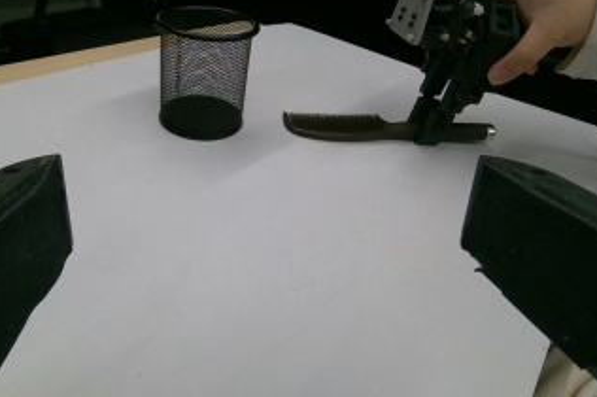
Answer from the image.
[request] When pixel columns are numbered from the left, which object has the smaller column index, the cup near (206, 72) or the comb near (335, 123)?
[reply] the cup
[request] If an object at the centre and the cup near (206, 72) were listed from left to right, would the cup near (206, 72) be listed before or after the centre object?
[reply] before
